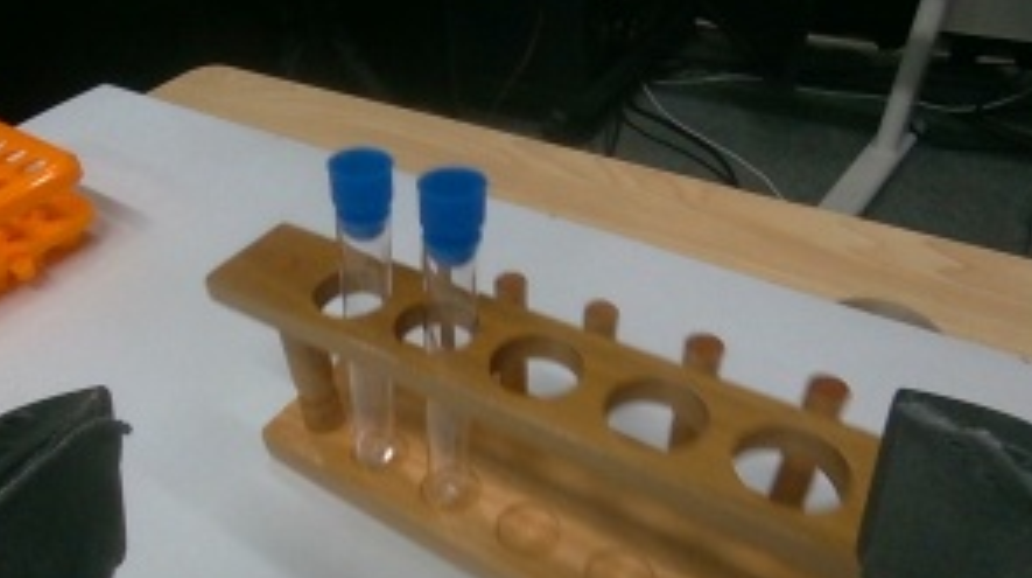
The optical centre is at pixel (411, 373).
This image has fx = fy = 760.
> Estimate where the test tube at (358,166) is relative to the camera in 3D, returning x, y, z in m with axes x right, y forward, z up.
(-0.013, 0.186, 0.051)
